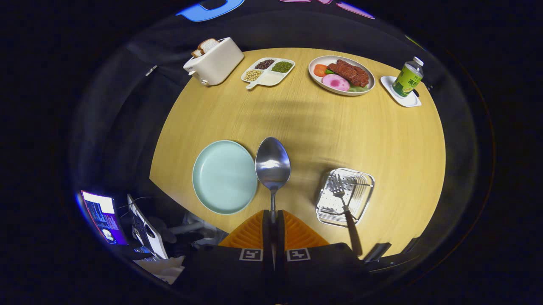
Work out how far point [171, 112] is from the camera's viewpoint. Reply in plain English. Answer: It's roughly 488 mm from the lens.
Of point [378, 127] and point [207, 196], which sits deeper in the scene? Reply in plain English. Answer: Point [207, 196], it's more distant.
At what distance from the camera does point [294, 189] appear? Reply in plain English. Answer: Looks like 290 mm.
depth of point [239, 184]
Reply in plain English. Answer: I'd say 323 mm.
How far is point [378, 127] from point [343, 115]? Reply in plain English. Answer: Somewhere around 98 mm.
Can you tell if point [343, 115] is more than 200 mm away from the camera? Reply YES or NO. Answer: YES
Find the distance between point [236, 190] and the camera. Reply in plain English. Answer: Depth: 322 mm.
